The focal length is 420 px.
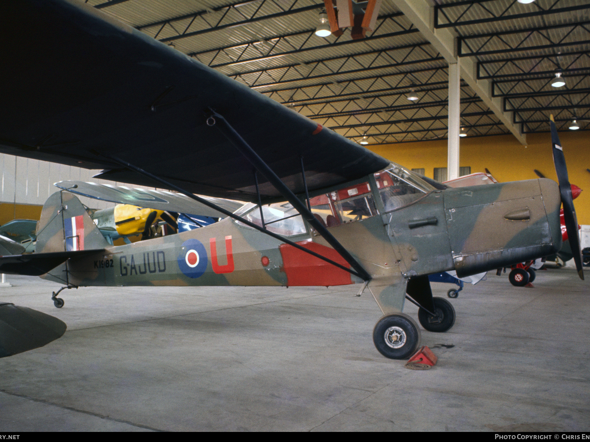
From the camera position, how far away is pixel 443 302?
16.8 feet

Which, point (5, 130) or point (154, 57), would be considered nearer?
point (154, 57)

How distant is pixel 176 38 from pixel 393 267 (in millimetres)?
13813

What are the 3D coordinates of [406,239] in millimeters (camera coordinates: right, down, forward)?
(1115, 183, 4218)

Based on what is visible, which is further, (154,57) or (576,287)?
(576,287)

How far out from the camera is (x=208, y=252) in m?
5.38

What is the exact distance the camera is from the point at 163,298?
8.33 m

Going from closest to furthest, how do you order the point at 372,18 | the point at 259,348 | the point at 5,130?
the point at 5,130, the point at 259,348, the point at 372,18

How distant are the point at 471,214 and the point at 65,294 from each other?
26.5 ft

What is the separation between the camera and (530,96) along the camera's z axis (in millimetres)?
20318

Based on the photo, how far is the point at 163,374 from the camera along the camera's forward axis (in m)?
3.36

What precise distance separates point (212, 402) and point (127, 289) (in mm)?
7985

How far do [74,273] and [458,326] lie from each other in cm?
552

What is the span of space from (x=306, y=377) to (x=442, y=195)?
7.38ft

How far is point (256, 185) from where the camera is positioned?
394 centimetres

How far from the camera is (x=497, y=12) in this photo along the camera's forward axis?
13.2m

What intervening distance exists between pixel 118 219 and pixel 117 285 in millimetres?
8139

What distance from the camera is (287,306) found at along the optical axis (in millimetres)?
7370

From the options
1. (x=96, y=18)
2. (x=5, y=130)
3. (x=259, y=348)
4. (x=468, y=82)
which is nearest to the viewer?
(x=96, y=18)

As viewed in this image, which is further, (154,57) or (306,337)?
(306,337)

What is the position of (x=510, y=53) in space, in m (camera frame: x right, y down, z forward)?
(8.57, -6.66, 16.80)

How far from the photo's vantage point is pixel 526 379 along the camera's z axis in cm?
324

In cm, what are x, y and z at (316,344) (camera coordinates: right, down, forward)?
(23, 131, 447)
